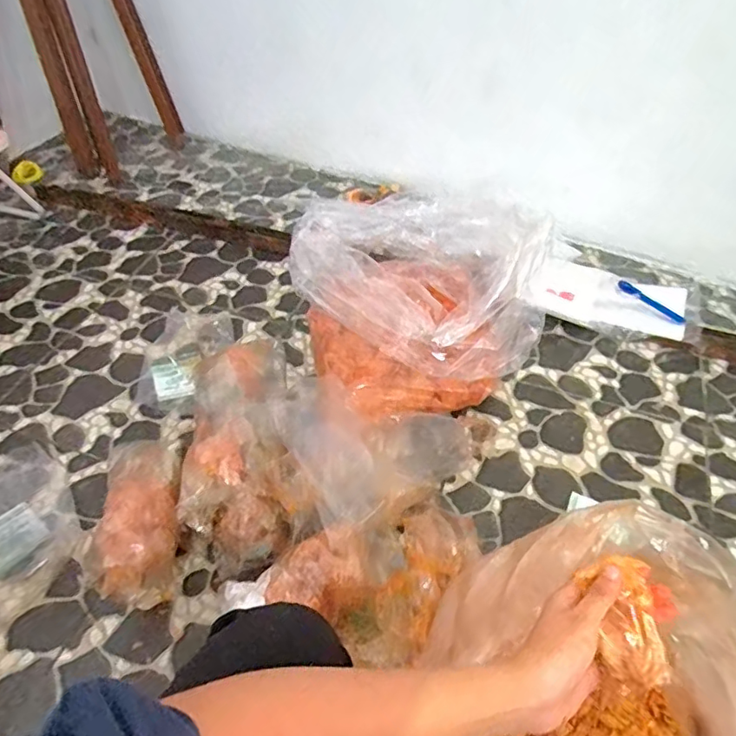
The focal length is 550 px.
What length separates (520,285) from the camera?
29.67 inches

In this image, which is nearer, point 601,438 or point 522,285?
point 522,285

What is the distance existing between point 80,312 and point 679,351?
1170mm

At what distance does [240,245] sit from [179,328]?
30.6 centimetres

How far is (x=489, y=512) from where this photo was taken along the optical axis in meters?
0.83

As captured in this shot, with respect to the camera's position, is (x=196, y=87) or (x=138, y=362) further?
(x=196, y=87)

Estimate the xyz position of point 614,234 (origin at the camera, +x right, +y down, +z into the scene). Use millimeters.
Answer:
(560, -303, 1251)

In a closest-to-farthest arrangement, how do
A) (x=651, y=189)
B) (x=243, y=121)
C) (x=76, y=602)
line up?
(x=76, y=602) → (x=651, y=189) → (x=243, y=121)

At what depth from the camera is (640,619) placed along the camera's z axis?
1.272 feet

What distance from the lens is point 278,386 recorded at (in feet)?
3.07

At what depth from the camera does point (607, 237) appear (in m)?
1.26

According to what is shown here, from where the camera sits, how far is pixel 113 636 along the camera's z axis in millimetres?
707

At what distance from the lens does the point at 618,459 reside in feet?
2.93

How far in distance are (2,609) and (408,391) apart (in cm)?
62.6

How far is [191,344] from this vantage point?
105.3 cm

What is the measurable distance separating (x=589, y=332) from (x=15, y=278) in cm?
118.4

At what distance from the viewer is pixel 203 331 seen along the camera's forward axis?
41.68 inches

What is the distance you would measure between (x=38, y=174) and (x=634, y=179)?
1.45 metres

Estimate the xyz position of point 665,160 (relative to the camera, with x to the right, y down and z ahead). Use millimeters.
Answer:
(623, -435, 1152)

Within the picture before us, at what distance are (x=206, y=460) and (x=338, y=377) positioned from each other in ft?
0.80

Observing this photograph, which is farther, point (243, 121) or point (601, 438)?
point (243, 121)

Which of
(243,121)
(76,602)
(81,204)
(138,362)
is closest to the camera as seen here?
(76,602)

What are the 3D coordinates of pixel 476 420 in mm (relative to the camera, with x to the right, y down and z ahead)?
(185, 90, 942)
